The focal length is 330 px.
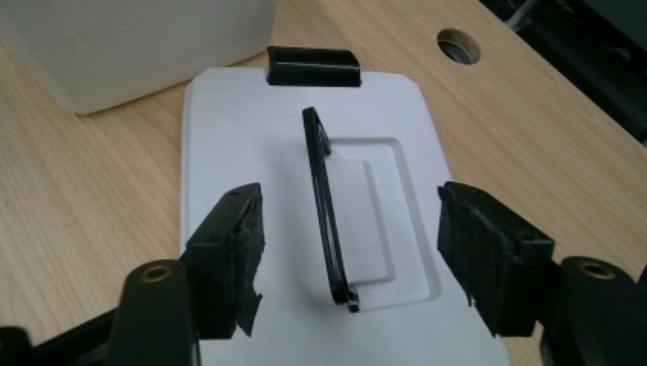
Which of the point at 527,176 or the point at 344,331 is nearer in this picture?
the point at 344,331

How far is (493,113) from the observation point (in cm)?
31.1

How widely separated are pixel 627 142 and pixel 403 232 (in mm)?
298

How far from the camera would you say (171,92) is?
0.244m

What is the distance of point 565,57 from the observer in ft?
4.834

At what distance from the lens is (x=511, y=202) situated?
0.895 ft

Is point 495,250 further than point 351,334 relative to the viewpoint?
No

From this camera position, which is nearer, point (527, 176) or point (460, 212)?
point (460, 212)

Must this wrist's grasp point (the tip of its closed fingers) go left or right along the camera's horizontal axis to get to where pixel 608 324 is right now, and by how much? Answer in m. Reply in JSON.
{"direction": "right", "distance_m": 0.037}

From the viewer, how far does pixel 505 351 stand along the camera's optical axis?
0.191m

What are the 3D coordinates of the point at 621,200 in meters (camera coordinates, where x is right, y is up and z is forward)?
(0.274, -0.016, 0.302)

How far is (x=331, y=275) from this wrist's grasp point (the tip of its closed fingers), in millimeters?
47

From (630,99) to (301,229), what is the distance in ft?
6.180

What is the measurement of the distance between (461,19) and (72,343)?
41.8cm

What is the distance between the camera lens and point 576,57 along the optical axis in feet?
4.891

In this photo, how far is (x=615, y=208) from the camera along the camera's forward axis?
0.972ft

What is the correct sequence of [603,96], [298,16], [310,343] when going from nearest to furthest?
[310,343]
[298,16]
[603,96]

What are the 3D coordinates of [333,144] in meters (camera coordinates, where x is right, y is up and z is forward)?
(0.007, 0.027, 0.229)

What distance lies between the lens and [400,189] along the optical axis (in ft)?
0.745

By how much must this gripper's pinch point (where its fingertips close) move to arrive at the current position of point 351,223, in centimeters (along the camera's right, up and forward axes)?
(0.9, -1.9, 9.2)

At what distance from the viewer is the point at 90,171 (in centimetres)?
20.7

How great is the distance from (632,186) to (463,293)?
247 mm

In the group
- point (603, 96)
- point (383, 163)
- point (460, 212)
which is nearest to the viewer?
point (460, 212)

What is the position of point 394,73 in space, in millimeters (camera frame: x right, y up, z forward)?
(57, 87, 264)

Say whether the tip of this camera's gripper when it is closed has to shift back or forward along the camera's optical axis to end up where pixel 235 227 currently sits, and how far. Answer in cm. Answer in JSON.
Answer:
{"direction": "back", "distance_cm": 3.5}

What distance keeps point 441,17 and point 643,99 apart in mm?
1707

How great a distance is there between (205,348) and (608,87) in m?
1.901
